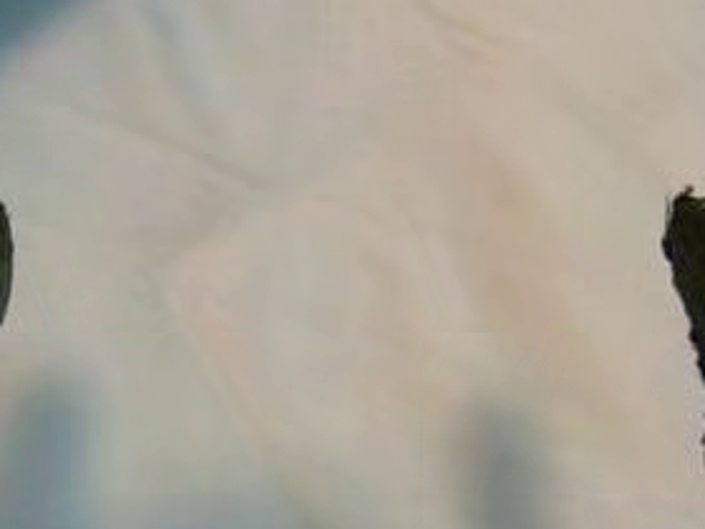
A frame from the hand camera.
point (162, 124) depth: 203 millimetres
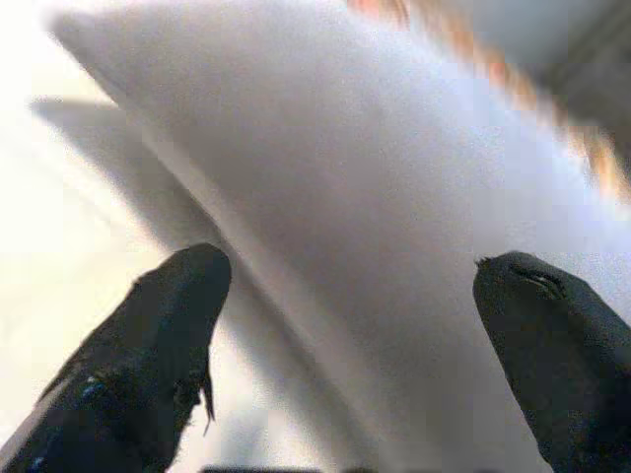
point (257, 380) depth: 200 millimetres
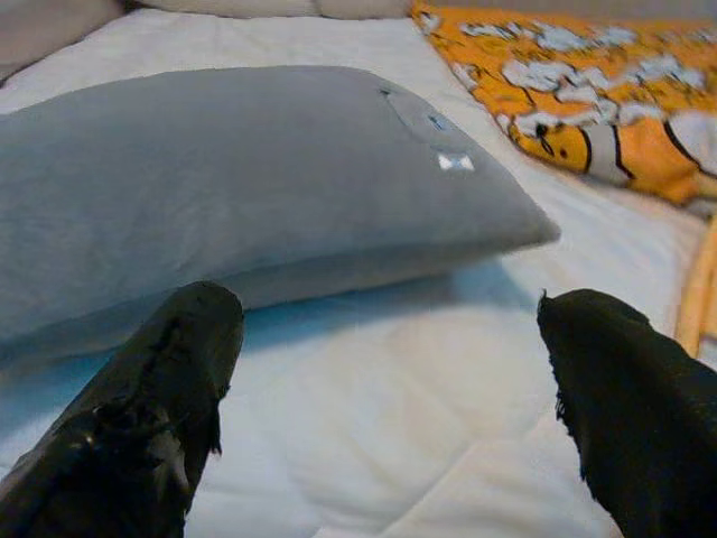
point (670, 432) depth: 64 millimetres
